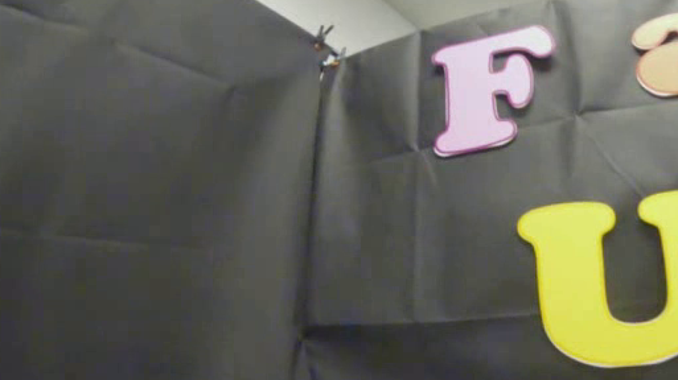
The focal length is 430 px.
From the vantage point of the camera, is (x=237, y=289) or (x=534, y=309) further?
(x=237, y=289)

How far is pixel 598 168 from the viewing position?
0.680m

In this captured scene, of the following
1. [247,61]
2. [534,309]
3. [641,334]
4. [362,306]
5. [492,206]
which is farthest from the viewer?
[247,61]

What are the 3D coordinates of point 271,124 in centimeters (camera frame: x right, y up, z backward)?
(-18.6, 19.2, -109.5)

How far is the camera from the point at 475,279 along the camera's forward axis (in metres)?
0.762

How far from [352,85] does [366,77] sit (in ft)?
0.166

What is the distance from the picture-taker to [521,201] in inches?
29.89

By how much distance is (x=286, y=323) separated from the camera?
3.079ft

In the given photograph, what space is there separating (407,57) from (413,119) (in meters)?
0.252

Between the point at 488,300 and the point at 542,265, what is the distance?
130 mm

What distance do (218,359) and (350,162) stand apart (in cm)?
62.0

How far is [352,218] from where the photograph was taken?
3.331ft

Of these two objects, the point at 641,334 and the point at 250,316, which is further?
the point at 250,316

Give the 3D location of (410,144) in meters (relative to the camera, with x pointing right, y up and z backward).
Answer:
(0.167, 0.124, -1.003)

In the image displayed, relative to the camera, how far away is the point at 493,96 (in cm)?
90.2

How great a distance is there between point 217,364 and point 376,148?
26.70 inches

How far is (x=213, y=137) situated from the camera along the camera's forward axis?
944 mm

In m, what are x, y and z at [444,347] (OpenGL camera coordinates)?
(0.192, -0.349, -0.750)

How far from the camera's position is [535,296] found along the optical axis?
66.9 centimetres

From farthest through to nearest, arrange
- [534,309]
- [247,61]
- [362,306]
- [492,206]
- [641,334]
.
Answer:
[247,61], [362,306], [492,206], [534,309], [641,334]

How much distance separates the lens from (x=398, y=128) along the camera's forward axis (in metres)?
1.047

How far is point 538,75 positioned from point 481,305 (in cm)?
59.5

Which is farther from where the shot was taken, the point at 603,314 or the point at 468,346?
the point at 468,346
